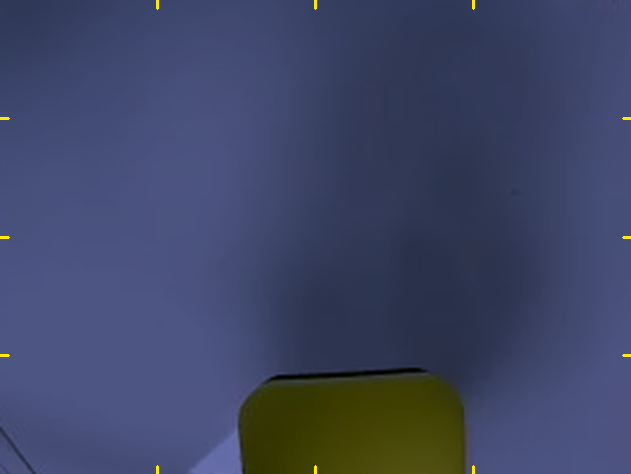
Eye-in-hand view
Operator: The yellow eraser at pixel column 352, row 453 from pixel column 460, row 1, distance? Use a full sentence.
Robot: Measured point to point, the yellow eraser at pixel column 352, row 453 and pixel column 460, row 1 are 18.2cm apart.
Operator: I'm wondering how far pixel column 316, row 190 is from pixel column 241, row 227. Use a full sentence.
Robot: The segment joining pixel column 241, row 227 and pixel column 316, row 190 has a length of 3.0cm.
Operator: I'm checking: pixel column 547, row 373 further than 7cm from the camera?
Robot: yes
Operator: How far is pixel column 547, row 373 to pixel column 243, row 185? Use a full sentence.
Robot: The Euclidean distance from pixel column 547, row 373 to pixel column 243, row 185 measures 13.3cm.
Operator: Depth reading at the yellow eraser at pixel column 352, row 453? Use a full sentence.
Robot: The camera depth at the yellow eraser at pixel column 352, row 453 is 8.8cm.
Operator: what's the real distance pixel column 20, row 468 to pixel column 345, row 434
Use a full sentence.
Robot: The distance separating pixel column 20, row 468 and pixel column 345, row 434 is roughly 16.4cm.
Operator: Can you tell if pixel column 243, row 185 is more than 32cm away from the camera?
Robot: no
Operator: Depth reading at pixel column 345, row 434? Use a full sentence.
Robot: Looking through the camera, pixel column 345, row 434 is about 8.9cm away.
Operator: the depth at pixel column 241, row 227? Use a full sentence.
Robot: Looking through the camera, pixel column 241, row 227 is about 17.7cm away.
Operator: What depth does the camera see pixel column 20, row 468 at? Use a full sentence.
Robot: Pixel column 20, row 468 has a depth from the camera of 16.7cm.
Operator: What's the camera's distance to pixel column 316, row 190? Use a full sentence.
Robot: The estimated depth of pixel column 316, row 190 from the camera is 17.8cm.
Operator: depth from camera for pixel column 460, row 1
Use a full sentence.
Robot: Looking through the camera, pixel column 460, row 1 is about 18.8cm away.
